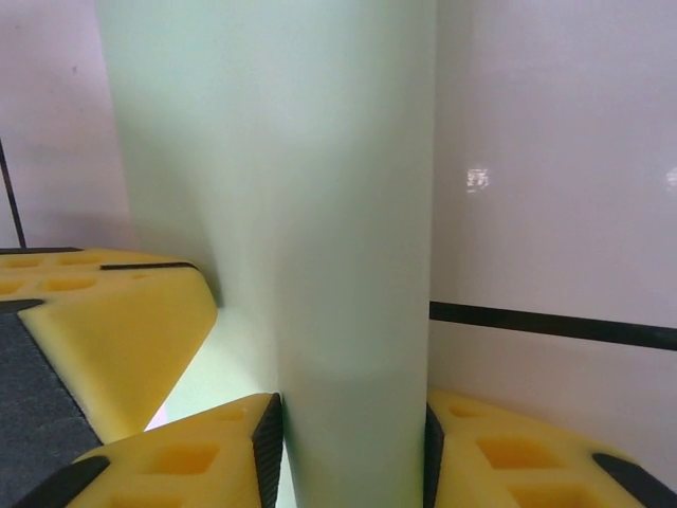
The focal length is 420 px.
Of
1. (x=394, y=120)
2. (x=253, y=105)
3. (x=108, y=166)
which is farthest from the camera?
(x=108, y=166)

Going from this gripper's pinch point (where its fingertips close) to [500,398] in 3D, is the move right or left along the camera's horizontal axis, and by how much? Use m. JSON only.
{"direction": "right", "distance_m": 0.031}

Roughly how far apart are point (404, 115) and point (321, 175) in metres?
0.015

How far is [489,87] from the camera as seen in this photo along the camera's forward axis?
7.2 cm

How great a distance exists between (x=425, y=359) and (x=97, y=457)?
0.185 ft

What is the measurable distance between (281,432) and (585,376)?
0.063 metres

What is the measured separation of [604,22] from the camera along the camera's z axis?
2.50 inches

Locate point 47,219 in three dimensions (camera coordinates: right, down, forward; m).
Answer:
(-0.096, -0.013, 0.137)

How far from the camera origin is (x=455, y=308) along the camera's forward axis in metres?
0.085

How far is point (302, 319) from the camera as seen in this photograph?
7.4 cm

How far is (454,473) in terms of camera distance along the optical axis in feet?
0.204

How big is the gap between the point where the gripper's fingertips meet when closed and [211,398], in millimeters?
50

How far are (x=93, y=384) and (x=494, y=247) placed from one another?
0.263 feet

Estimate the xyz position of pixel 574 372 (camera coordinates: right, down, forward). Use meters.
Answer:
(0.044, 0.021, 0.078)

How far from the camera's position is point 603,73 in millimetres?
65

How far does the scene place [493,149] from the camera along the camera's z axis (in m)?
0.074

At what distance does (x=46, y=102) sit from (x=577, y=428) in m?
0.161

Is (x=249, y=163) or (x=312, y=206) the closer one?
(x=312, y=206)

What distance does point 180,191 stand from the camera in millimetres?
108

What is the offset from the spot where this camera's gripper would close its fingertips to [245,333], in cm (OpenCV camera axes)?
(-2.6, -1.5, 1.6)

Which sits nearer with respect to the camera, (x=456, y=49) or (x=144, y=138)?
(x=456, y=49)

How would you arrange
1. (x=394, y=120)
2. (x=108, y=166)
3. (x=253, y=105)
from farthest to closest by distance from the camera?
(x=108, y=166) > (x=253, y=105) > (x=394, y=120)

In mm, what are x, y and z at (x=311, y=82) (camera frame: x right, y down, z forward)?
(-4, -26, 61)

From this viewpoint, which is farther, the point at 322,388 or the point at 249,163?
the point at 249,163

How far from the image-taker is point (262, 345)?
10.8cm

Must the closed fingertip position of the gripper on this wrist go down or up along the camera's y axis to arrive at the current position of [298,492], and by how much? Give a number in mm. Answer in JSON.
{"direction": "down", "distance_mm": 17}

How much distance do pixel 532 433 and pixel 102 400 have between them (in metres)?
0.079
